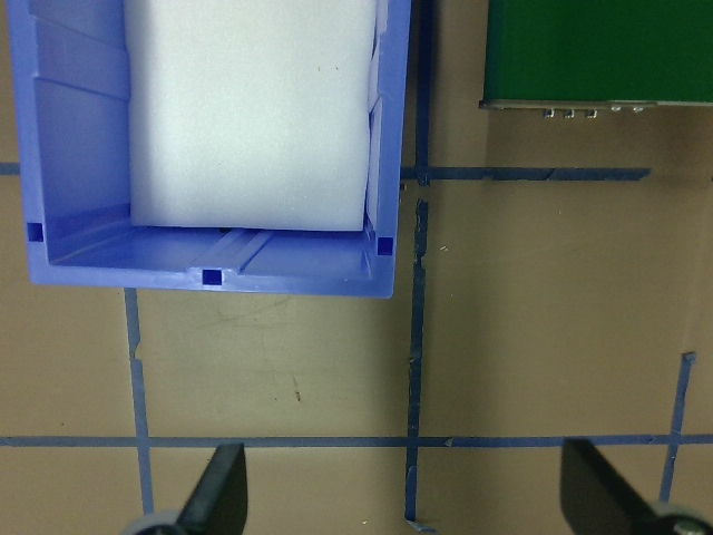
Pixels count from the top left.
What distance is the point at (596,249) from the camera at? Round it.
43 cm
What distance is the point at (117,436) from the camera at? Round it.
46 cm
What distance is the point at (575,399) from the camera at? Round it.
46 cm
What distance is the point at (35,261) from the camera at? Round it.
28 cm
What distance is the point at (547,472) from the camera at? Round it.
47 cm
What distance is the point at (592,410) from the camera at? Round it.
46 cm
Tell me the distance from the viewpoint to the point at (631,282). Round it.
43 cm
How far do you reckon the point at (631,282) is from the point at (117,436)? Round it.
47 cm
